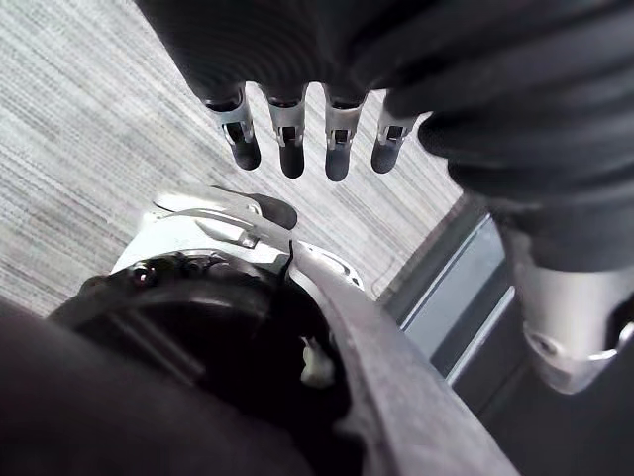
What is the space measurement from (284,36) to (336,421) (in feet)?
0.38

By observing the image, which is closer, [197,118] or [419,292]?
[197,118]

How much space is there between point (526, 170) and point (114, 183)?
0.60 metres

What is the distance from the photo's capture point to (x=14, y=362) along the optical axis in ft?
0.22

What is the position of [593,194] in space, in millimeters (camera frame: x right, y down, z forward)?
(55, -11, 61)

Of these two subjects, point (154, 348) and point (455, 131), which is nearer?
point (455, 131)

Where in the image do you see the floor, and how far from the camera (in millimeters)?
(79, 150), 483 millimeters

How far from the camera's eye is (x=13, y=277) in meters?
0.49

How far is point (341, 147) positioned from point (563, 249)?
10.7cm

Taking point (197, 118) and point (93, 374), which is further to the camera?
point (197, 118)

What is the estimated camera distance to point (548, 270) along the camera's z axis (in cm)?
8.1

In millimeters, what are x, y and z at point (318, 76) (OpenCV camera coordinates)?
(-2, -47, 82)

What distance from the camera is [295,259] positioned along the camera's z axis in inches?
6.66

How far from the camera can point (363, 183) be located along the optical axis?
2.152 ft

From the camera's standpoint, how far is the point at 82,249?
511mm

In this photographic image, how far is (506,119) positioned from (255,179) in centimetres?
56.5

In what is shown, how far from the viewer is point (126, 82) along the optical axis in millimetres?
486

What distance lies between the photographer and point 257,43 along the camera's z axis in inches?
2.74
